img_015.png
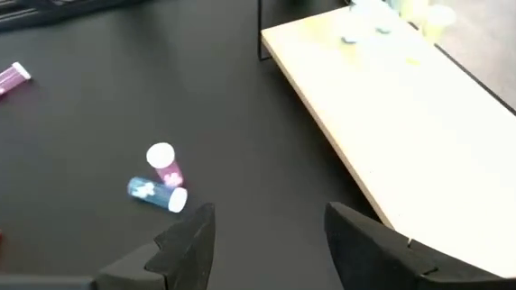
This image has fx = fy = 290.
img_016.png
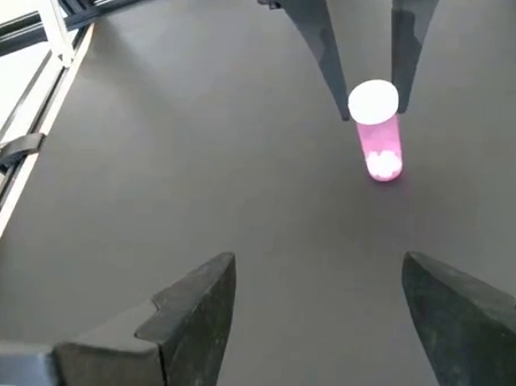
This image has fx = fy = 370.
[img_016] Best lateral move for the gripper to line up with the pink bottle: right.
